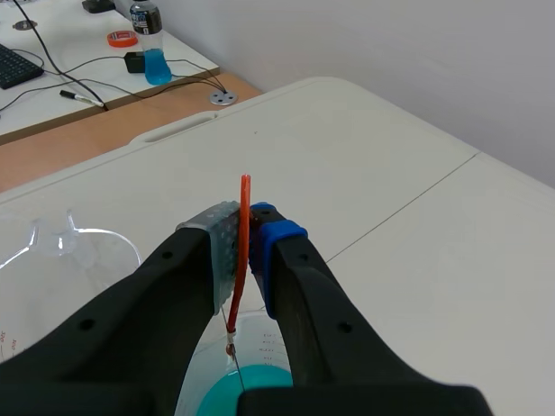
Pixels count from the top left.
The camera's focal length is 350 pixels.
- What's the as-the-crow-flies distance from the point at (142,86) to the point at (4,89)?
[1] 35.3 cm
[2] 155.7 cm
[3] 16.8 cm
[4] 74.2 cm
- [1]
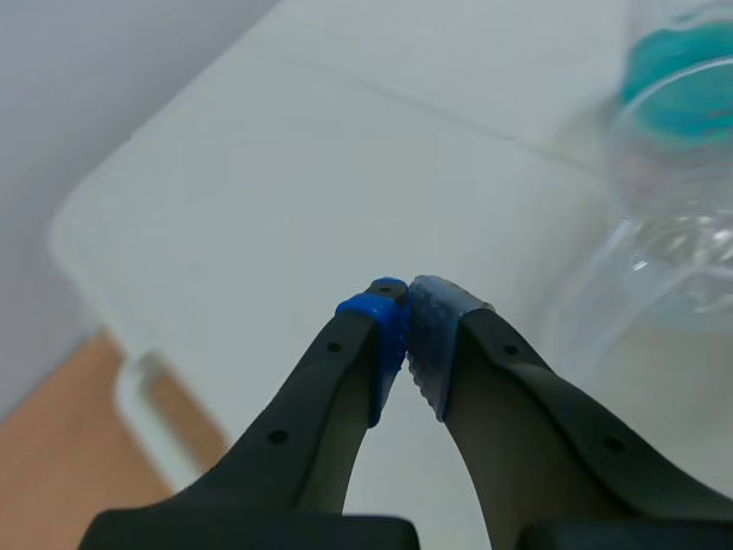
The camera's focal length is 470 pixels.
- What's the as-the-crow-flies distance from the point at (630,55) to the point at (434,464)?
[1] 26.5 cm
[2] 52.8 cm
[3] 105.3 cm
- [1]
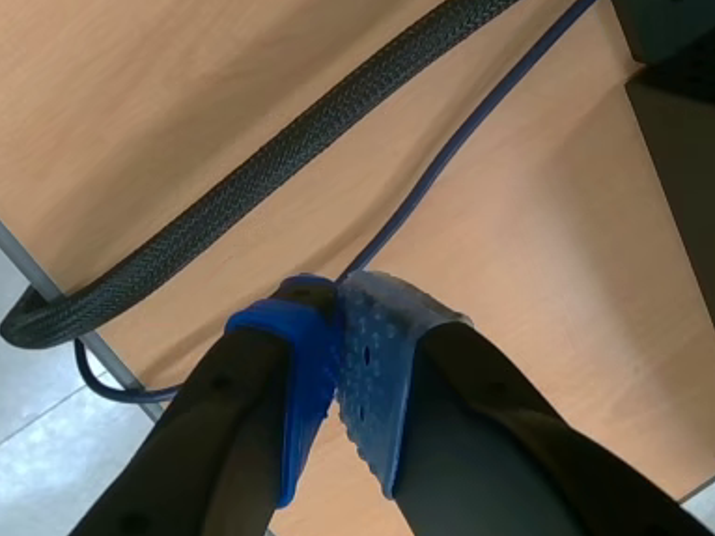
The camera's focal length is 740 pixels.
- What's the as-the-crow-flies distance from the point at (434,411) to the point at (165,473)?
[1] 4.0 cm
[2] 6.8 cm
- [1]
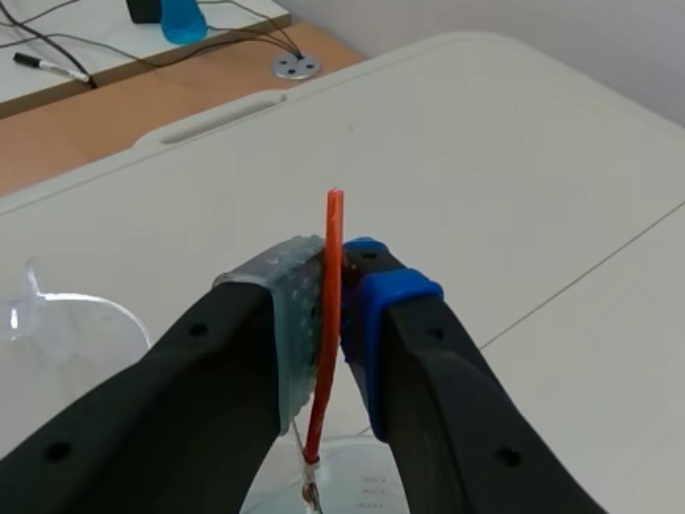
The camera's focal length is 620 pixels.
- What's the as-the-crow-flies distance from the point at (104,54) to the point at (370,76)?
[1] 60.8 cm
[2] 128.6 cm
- [1]
